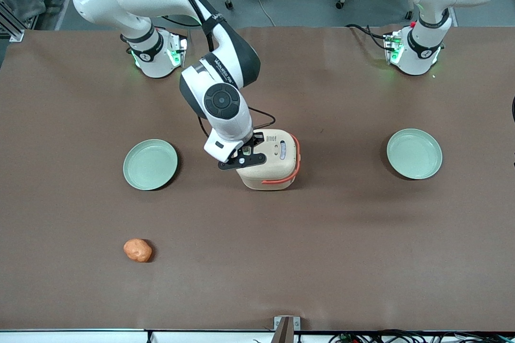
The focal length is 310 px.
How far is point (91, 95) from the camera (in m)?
1.273
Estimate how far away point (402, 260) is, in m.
1.020
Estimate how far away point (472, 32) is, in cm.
135.4
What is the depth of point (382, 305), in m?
0.977
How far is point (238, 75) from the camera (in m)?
0.653
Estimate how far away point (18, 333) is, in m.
0.971
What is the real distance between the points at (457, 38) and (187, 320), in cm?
151.0
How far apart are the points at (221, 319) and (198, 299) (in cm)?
9.7
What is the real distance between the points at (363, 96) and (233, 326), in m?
0.950
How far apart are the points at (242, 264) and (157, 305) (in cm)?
29.3
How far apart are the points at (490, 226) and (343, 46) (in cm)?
88.8
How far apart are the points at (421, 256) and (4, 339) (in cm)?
133.5
